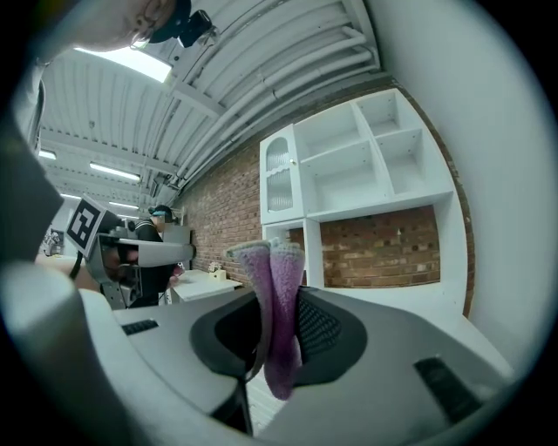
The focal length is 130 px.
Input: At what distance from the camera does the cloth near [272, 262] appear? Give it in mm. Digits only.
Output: 95
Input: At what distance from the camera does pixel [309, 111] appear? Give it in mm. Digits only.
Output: 1100
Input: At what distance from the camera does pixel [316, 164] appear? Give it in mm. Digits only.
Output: 726
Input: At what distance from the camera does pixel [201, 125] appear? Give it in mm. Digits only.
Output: 1603
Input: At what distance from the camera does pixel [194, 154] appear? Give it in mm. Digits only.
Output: 1735
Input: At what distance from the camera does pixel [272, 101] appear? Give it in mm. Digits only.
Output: 1083
